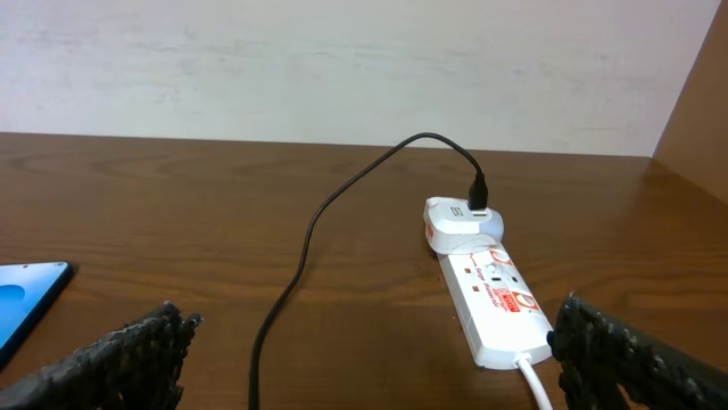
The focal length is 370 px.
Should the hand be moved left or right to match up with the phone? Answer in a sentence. Relative to the end effector, the phone falls on the left.
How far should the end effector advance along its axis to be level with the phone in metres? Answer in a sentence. Depth-wise, along the approach, the phone lies in front of the fingers by 0.180 meters.
